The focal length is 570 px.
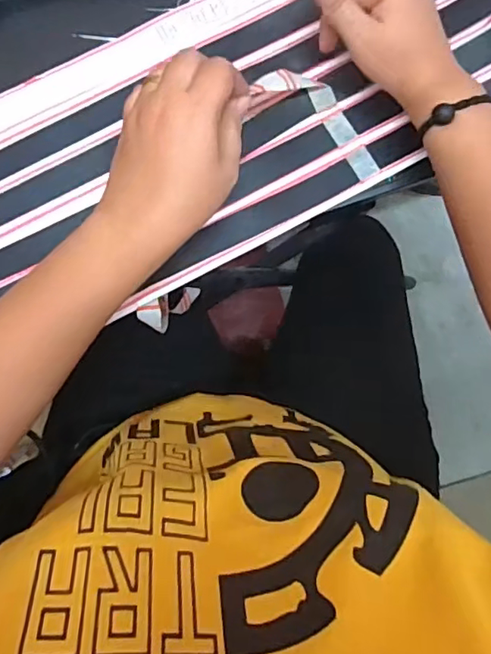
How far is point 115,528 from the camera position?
0.27 metres

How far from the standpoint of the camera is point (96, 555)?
0.26 metres

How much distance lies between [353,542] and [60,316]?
202 millimetres

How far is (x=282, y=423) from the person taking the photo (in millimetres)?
410

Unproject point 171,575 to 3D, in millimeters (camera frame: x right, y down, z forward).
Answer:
(-33, 107, 263)

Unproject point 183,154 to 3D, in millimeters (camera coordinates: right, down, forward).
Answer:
(-36, -102, 319)

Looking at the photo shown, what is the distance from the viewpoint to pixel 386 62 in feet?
1.24

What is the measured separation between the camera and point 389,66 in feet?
1.25

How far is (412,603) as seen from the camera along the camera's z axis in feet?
0.81

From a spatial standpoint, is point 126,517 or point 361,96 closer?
point 126,517

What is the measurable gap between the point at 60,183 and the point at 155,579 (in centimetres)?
31.6

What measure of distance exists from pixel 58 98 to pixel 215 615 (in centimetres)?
38.5

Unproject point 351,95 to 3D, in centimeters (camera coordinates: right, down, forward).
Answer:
(8.5, -19.0, 44.1)

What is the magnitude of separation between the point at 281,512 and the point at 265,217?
0.24 metres

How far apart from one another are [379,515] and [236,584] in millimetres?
73

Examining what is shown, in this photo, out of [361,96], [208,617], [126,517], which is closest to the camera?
[208,617]

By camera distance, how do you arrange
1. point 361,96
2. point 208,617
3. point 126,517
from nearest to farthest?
1. point 208,617
2. point 126,517
3. point 361,96

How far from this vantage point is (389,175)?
442mm

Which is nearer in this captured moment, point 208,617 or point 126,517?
point 208,617

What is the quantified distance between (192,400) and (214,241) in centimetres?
12.7

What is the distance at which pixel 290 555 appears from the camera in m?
0.28

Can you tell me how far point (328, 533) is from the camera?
280 mm
